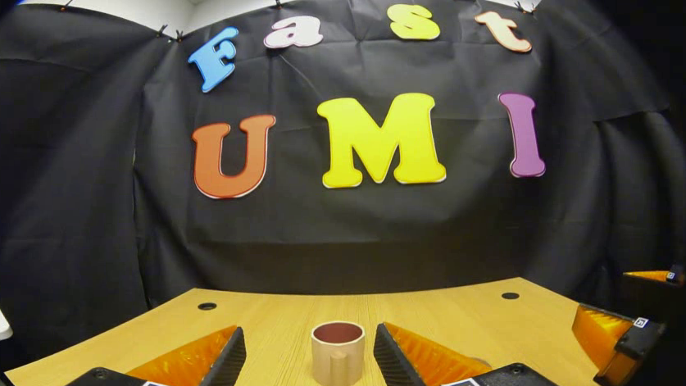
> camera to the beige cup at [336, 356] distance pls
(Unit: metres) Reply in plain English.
The photo places the beige cup at [336, 356] at a depth of 0.251 metres.
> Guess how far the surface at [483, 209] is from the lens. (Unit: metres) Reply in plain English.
The z-distance from the camera to the surface at [483, 209] is 0.674 metres.
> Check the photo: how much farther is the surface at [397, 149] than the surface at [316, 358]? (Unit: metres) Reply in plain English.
The additional distance from the camera to the surface at [397, 149], beyond the surface at [316, 358], is 0.438 metres.
